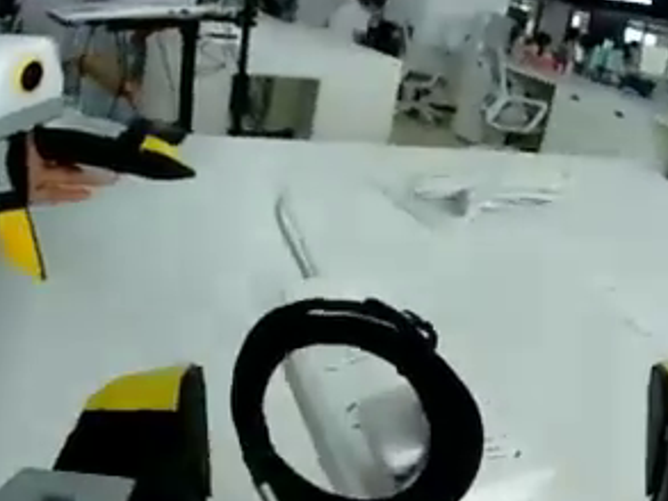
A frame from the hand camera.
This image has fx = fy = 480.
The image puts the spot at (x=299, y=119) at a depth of two hundred twenty-four centimetres.
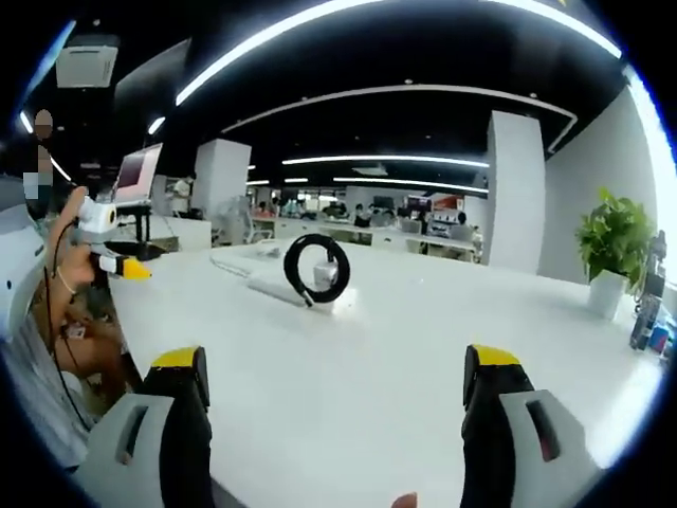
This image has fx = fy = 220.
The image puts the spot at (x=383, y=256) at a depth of ninety-seven centimetres.
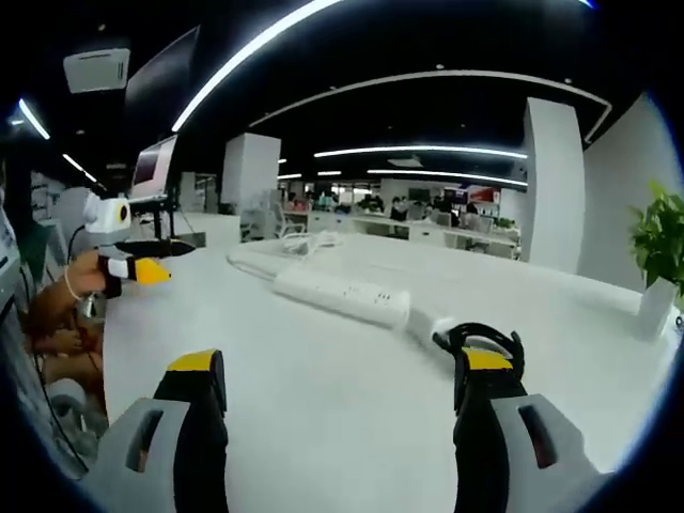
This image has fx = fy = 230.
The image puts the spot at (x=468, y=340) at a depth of twenty-three centimetres.
